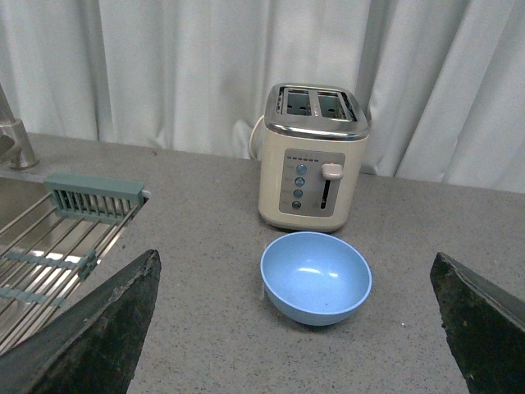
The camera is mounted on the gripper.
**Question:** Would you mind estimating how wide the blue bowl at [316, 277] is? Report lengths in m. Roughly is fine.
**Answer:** It's about 0.14 m across.

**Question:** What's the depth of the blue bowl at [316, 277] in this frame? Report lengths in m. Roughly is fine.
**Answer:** The camera is 0.46 m from the blue bowl at [316, 277].

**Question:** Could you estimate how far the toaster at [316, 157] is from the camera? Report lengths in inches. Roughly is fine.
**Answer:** 18 in.

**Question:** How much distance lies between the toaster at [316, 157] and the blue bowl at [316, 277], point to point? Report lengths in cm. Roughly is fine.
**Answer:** Just about 17 cm.

